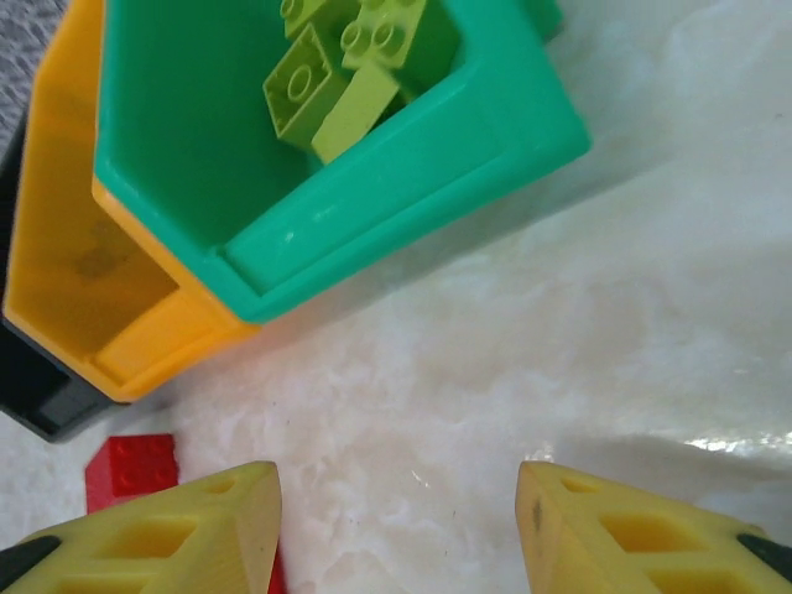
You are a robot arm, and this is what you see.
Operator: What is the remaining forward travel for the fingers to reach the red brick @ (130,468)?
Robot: ~4 in
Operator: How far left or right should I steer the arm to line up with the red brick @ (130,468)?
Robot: left by 5 in
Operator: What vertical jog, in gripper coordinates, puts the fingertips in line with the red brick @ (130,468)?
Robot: down by 4 in
